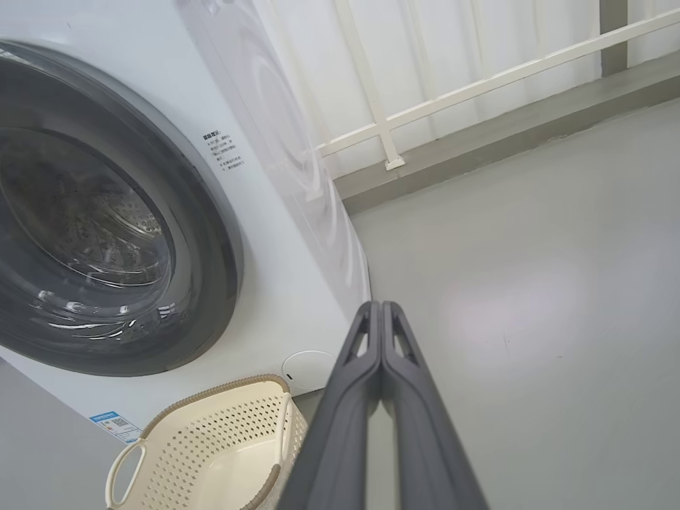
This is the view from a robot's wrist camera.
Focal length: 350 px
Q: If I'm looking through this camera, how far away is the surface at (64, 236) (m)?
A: 0.542m
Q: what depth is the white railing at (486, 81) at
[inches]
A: 41.3in
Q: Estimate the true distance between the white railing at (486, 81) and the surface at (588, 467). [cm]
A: 105.9cm
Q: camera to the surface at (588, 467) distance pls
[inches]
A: 14.8in
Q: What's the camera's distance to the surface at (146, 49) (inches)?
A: 13.8in
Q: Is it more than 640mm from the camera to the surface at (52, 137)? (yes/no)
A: No
